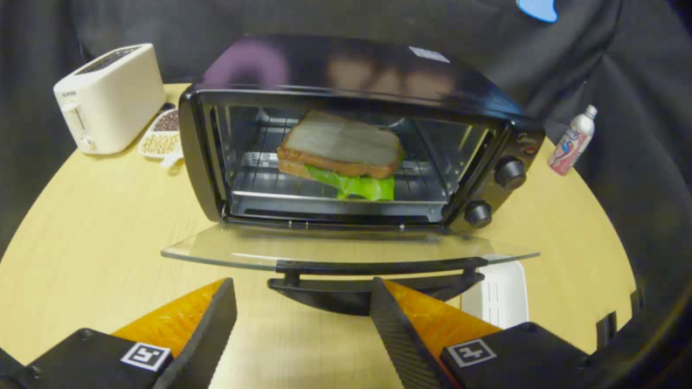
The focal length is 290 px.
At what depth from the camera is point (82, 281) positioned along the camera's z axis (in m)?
0.215

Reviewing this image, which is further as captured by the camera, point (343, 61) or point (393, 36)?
point (393, 36)

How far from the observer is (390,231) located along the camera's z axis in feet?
1.099

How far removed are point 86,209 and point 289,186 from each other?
12.25 inches

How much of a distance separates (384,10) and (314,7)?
0.524ft

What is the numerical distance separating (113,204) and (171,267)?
0.513 feet

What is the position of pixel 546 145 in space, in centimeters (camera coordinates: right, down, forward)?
(54.2, -13.4, 61.7)

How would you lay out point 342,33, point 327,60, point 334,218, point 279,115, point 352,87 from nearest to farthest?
point 352,87
point 327,60
point 334,218
point 279,115
point 342,33

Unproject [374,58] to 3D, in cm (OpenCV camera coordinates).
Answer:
(3.6, -17.2, 28.3)

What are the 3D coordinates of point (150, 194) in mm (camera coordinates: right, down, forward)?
(-271, 5, 334)

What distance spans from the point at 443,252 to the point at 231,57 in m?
0.355

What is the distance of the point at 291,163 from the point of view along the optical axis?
0.952ft

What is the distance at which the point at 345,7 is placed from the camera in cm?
51.4

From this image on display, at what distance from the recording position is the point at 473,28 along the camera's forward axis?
55.7 cm

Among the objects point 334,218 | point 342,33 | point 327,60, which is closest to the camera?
point 327,60

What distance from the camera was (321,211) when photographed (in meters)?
0.320

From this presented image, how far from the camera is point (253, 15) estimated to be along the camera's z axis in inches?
19.98

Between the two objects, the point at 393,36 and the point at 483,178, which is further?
the point at 393,36

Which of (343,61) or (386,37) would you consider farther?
(386,37)

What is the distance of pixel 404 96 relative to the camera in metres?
0.216

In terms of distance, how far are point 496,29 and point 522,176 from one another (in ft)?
1.962

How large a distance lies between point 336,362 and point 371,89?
28.0 centimetres

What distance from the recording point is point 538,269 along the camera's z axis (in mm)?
338
